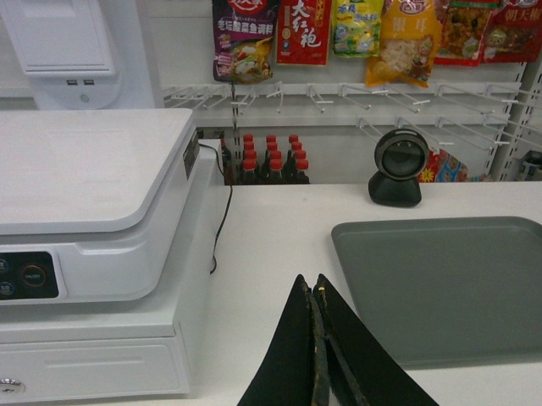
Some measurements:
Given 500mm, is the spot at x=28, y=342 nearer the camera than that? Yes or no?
yes
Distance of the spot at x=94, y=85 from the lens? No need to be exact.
~504mm
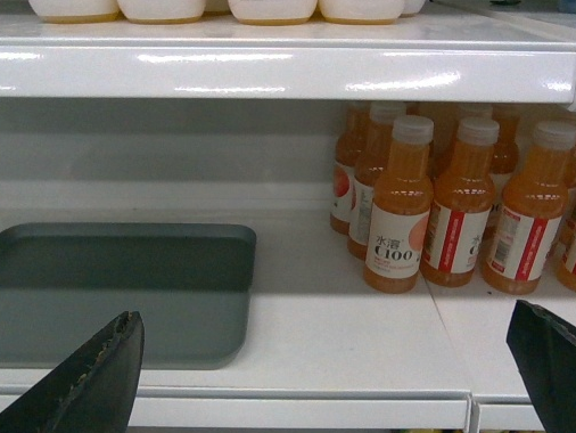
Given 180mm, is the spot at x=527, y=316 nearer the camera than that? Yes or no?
yes
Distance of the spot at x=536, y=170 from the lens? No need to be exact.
~476mm
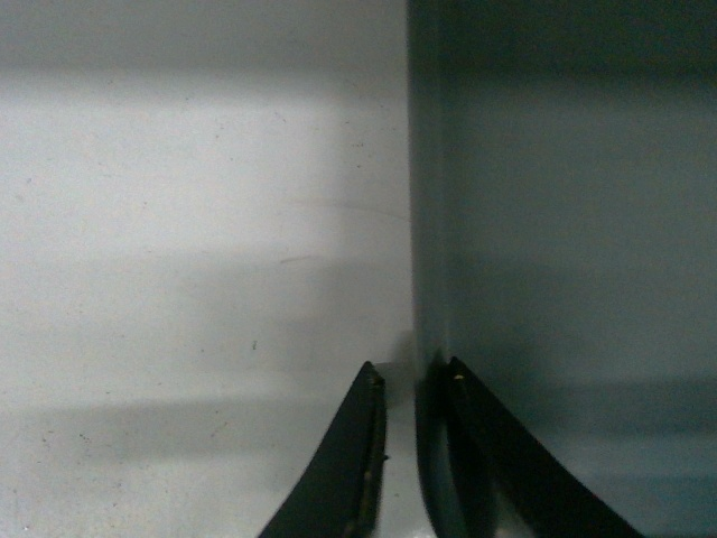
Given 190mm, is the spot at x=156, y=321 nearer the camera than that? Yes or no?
yes
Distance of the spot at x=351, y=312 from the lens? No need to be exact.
~104mm
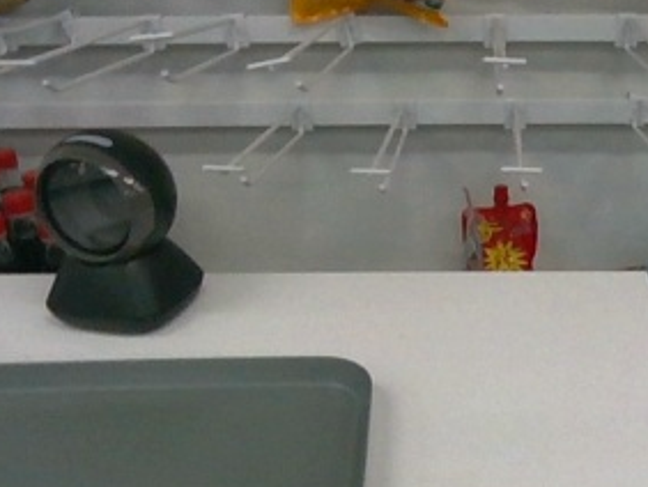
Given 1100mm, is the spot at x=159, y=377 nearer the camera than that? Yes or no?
yes
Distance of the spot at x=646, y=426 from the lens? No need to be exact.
~539mm
